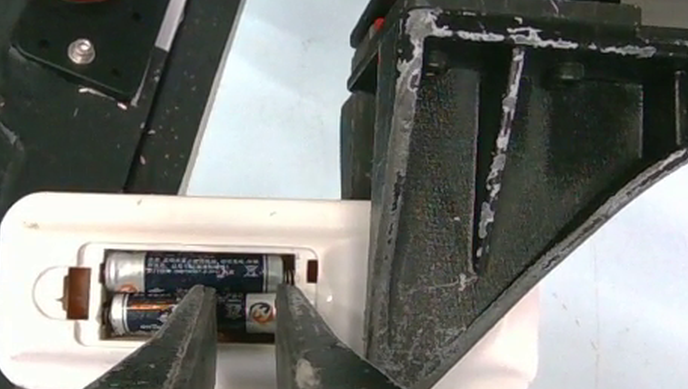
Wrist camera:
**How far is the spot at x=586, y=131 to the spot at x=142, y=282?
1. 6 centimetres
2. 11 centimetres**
2.

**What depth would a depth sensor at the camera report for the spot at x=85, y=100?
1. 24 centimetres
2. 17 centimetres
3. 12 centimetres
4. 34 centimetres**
4.

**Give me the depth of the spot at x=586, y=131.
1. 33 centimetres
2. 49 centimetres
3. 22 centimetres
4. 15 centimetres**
4.

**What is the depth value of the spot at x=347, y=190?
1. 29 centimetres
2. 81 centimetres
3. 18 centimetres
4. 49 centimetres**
3.

